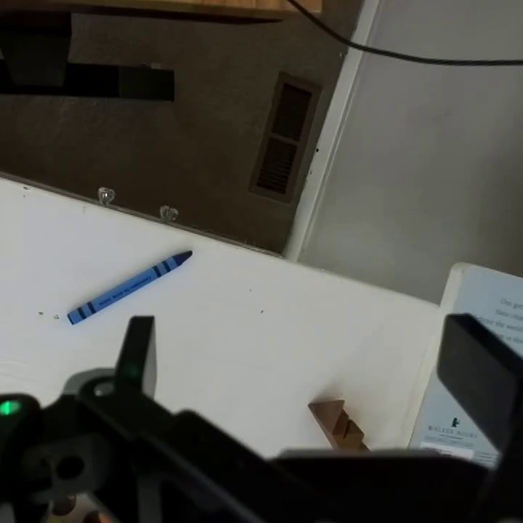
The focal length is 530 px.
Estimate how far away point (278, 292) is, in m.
0.359
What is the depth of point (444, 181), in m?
1.066
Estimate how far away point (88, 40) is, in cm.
126.4
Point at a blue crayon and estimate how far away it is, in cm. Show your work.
Position in the image: (128, 288)
Edge pixels: (68, 320), (192, 252)
Size in the image = sqrt((192 - 68)^2 + (320 - 252)^2) = 141 px
True size: about 8.6 cm
Distance = focal length * true size / size in the image = 530 * 8.6 / 141 = 32.3 cm
